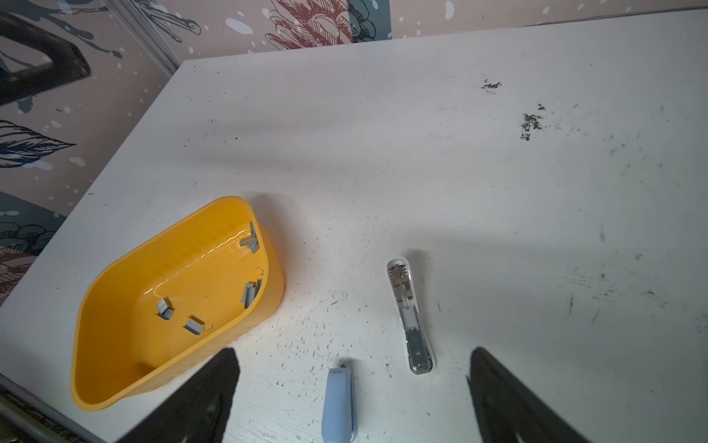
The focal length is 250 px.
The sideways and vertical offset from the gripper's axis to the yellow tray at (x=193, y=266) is 23.5 cm to the left and 14.0 cm down.
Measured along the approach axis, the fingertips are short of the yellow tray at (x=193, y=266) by 24.1 cm.
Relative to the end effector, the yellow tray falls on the left.
